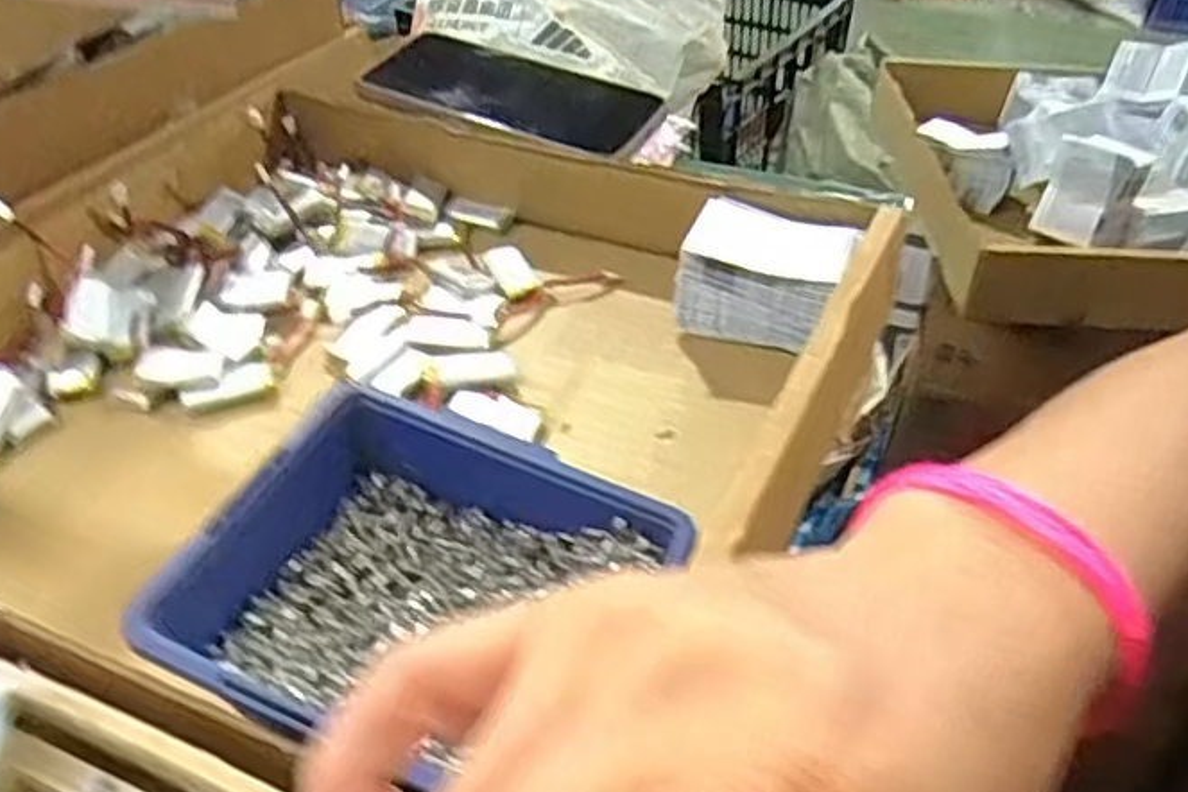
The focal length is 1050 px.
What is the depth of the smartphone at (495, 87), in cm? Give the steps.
Edges: (382, 60), (647, 134)
Physical size parallel to the image plane: about 15.5 cm
Size in pixels = sqrt((647 - 382)^2 + (134 - 60)^2) = 275 px
Distance from the camera = focal length * physical size / size in pixels = 1050 * 15.5 / 275 = 59.2 cm
